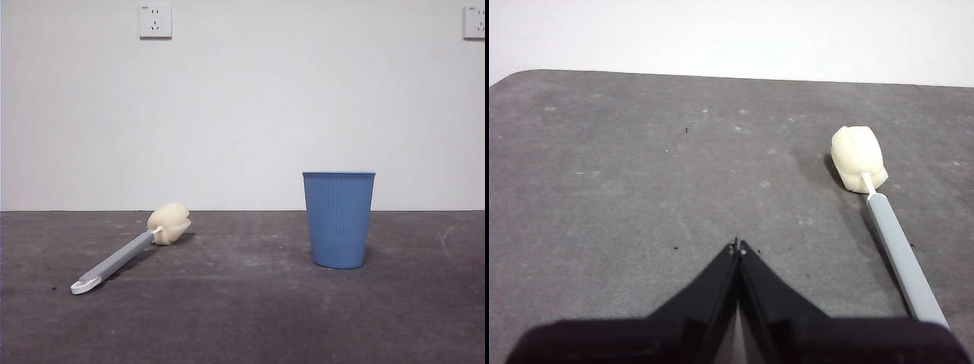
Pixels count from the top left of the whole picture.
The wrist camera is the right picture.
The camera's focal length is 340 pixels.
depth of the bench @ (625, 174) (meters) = 0.383
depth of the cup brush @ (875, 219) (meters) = 0.321
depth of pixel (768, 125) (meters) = 0.531
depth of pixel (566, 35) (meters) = 0.656
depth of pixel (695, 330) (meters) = 0.064
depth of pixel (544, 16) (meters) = 0.636
